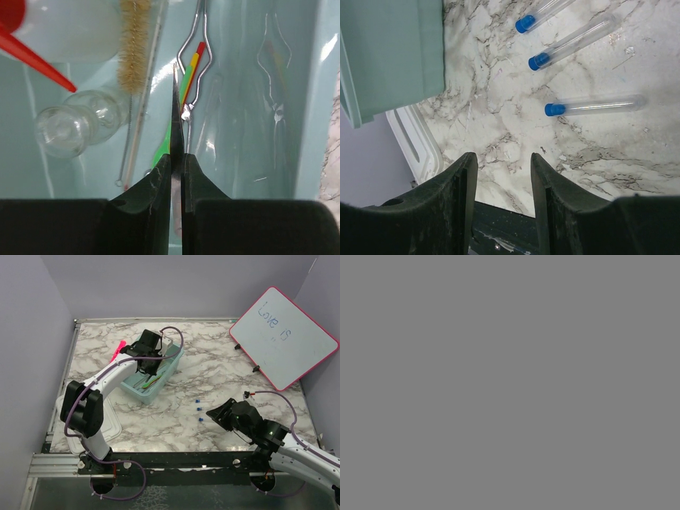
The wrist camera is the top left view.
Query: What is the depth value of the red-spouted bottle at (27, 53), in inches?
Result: 3.8in
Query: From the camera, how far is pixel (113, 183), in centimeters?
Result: 26.7cm
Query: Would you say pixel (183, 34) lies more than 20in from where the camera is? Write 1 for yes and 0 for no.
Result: 0
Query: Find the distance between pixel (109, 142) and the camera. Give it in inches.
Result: 10.0in
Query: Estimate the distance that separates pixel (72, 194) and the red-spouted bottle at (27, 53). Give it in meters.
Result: 0.188m
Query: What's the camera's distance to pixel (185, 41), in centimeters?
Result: 21.3cm
